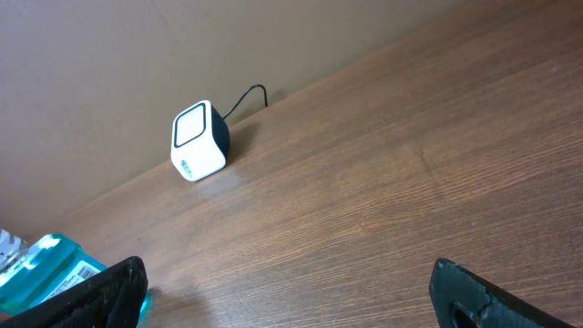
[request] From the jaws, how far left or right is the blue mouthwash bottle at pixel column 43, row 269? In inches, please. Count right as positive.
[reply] -9.3
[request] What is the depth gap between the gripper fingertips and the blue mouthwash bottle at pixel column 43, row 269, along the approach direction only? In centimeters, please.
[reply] 14.1
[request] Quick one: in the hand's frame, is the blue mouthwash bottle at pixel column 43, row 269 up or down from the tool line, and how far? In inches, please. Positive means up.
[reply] -5.5
